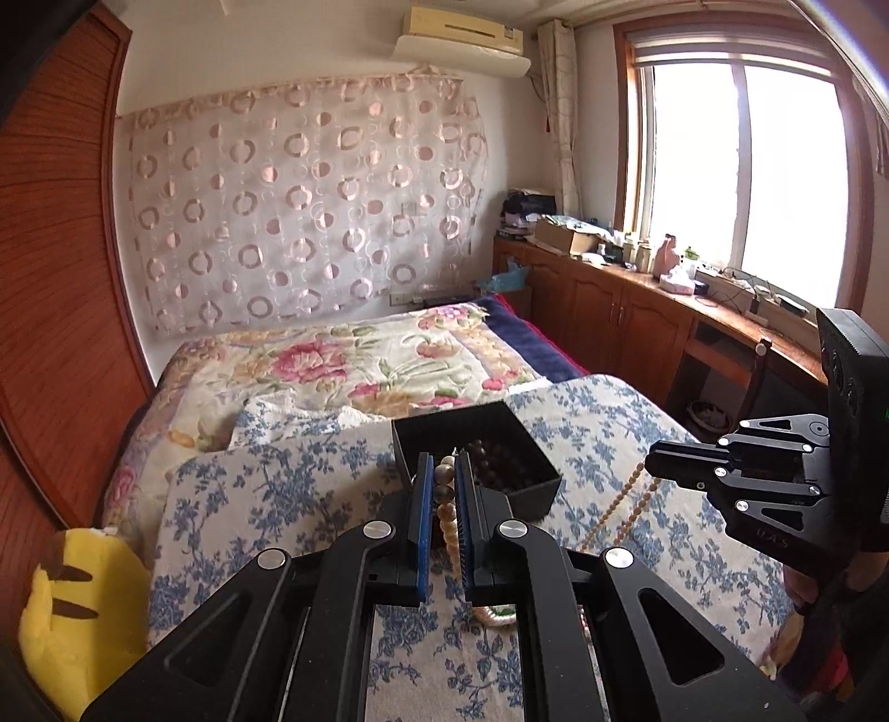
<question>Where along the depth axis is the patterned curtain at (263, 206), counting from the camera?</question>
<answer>1.572 m</answer>
